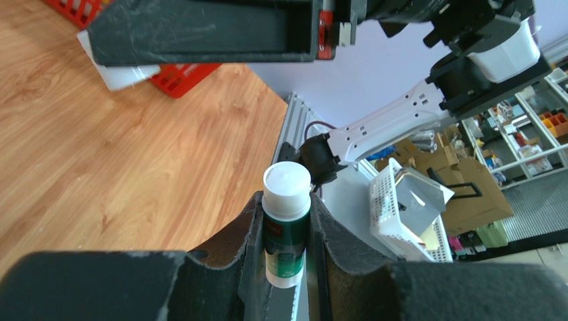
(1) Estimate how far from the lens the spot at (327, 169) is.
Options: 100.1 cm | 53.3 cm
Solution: 53.3 cm
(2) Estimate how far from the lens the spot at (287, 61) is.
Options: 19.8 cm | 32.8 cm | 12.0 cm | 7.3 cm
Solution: 12.0 cm
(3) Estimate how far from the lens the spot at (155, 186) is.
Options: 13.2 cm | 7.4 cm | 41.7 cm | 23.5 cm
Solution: 41.7 cm
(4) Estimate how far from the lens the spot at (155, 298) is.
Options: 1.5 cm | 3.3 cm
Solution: 3.3 cm
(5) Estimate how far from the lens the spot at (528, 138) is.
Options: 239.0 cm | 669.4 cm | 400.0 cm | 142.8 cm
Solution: 400.0 cm
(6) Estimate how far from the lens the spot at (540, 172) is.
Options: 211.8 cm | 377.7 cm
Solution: 377.7 cm
